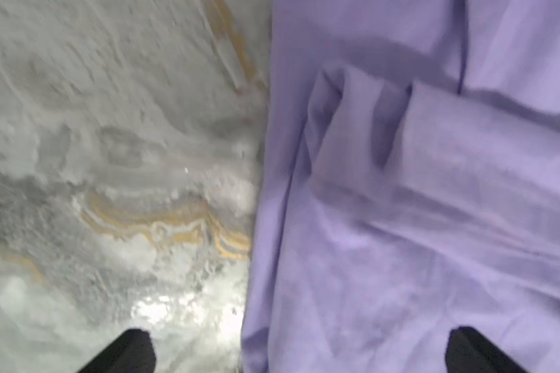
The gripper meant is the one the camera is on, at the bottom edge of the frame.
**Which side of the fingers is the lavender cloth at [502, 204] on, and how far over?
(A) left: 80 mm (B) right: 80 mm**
(B)

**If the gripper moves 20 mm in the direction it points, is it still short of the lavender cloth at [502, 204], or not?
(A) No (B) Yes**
(B)

